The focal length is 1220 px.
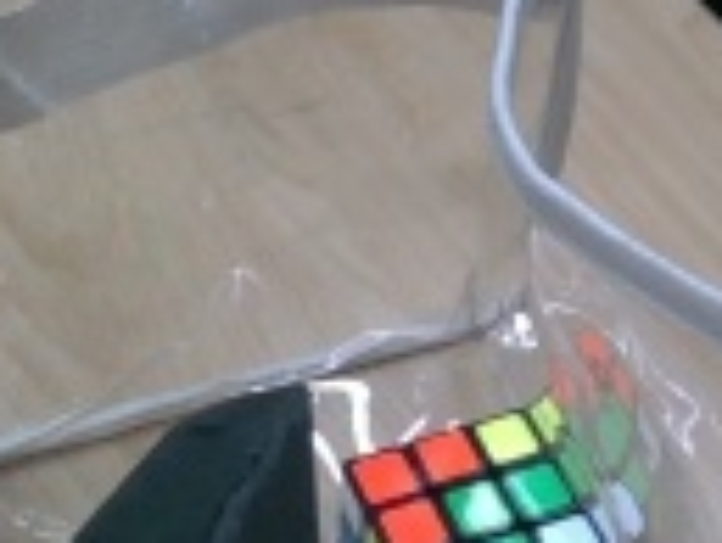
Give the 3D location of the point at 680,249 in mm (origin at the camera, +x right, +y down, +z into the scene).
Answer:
(129, -9, 483)

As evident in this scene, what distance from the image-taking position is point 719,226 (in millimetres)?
494

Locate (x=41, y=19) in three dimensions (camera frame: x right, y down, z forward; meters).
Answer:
(-0.063, -0.051, 0.269)

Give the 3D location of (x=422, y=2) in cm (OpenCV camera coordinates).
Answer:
(1.8, -7.0, 33.0)

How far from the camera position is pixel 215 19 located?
0.989 feet

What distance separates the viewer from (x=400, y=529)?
12.32 inches

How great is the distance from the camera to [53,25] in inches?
10.66

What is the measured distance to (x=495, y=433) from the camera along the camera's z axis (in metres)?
0.34

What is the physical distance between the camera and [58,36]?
273 mm

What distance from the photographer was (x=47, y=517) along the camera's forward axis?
14.81 inches

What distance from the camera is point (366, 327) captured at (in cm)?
44.0

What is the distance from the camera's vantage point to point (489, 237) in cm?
47.5

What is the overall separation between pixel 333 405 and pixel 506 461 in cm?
9.7
